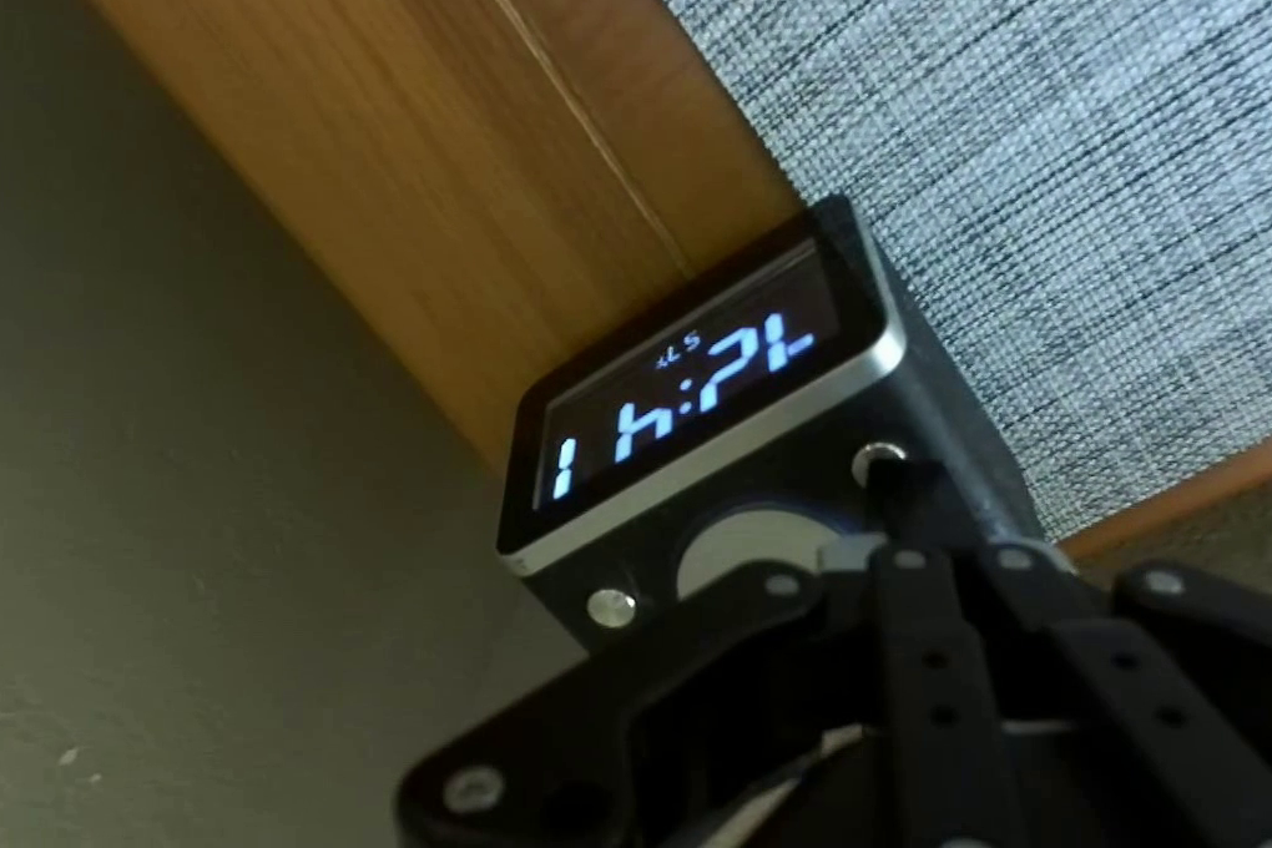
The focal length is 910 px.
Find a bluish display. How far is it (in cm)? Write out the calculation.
Position in the image: (738, 341)
Endpoints: (544, 460), (827, 287)
Span in the image = sqrt((827 - 544)^2 + (460 - 287)^2) = 332 px
Physical span ≈ 7.7 cm
Depth = focal length * physical span / span in the image = 910 * 7.7 / 332 = 21.1 cm
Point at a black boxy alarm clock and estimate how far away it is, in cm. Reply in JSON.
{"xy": [706, 432], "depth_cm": 18.6}
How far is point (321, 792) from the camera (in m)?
0.46
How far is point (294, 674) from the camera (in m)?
0.47
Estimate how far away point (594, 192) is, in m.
0.22
